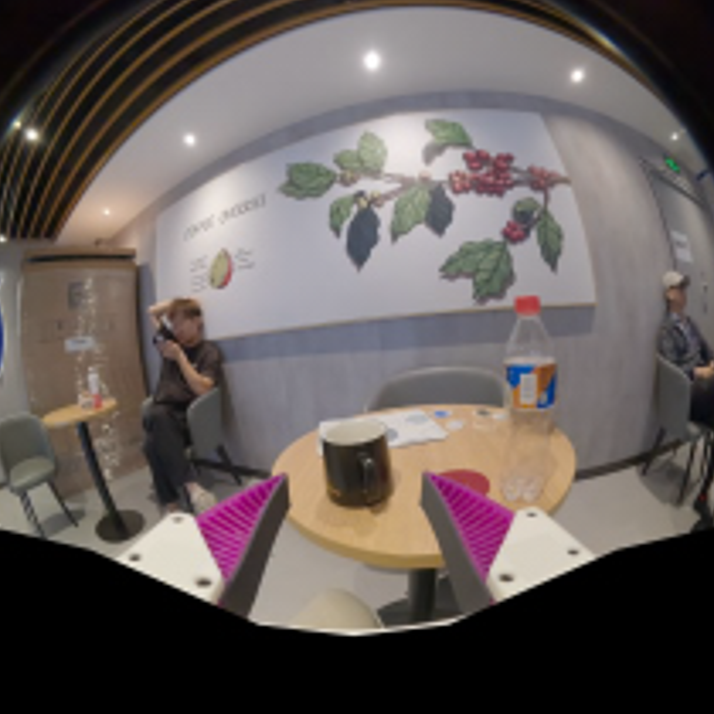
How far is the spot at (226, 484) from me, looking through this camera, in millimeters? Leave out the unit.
2127
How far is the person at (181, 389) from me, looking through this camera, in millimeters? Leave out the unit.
1748
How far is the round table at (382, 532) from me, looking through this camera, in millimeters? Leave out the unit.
308
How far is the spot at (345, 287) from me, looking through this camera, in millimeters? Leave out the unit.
1549
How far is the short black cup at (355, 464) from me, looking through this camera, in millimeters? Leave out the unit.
357
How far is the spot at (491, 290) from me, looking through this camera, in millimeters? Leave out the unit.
1327
